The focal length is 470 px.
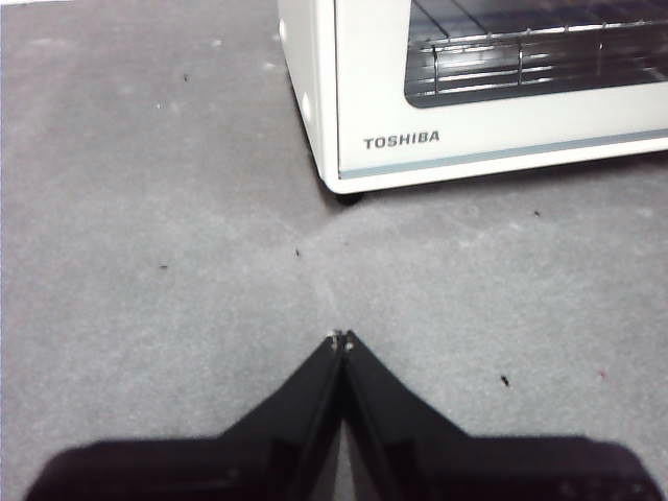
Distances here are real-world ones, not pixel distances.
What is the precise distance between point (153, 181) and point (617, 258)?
0.28 metres

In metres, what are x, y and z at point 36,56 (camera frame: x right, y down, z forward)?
(-0.297, -0.189, 0.460)

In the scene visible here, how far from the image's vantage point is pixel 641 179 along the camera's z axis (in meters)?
0.30

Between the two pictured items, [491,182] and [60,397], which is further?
[491,182]

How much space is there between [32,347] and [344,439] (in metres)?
0.15

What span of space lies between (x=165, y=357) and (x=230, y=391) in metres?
0.04

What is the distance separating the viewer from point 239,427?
0.08 metres

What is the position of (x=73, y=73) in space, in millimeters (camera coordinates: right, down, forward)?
(-242, -160, 429)

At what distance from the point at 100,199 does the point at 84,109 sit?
0.427ft

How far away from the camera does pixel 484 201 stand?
0.29 meters

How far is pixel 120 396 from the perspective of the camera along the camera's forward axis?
0.20m

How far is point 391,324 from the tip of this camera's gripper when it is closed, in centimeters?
10.7

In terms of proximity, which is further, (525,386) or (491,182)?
(491,182)

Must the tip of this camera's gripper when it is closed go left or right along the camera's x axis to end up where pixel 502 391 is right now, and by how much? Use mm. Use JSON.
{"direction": "right", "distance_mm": 67}

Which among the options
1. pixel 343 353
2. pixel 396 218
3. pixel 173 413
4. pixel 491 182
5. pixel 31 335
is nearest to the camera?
pixel 343 353

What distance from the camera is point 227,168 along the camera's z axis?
322 millimetres

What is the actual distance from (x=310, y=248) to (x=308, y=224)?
20 millimetres

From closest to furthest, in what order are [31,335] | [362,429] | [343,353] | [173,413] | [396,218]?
[362,429] → [343,353] → [173,413] → [31,335] → [396,218]

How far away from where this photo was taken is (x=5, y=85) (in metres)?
0.42

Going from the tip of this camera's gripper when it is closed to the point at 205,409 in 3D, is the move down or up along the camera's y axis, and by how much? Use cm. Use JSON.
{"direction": "down", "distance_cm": 3.6}

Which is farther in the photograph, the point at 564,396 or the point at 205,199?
the point at 205,199

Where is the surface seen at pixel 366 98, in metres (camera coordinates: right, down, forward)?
(0.012, -0.073, 0.227)

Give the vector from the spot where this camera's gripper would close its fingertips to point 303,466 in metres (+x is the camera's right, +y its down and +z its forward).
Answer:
(-0.007, 0.004, -0.049)

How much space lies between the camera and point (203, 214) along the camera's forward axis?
0.941ft

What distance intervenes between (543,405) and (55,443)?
0.20m

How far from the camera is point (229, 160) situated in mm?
328

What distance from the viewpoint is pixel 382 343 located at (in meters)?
0.22
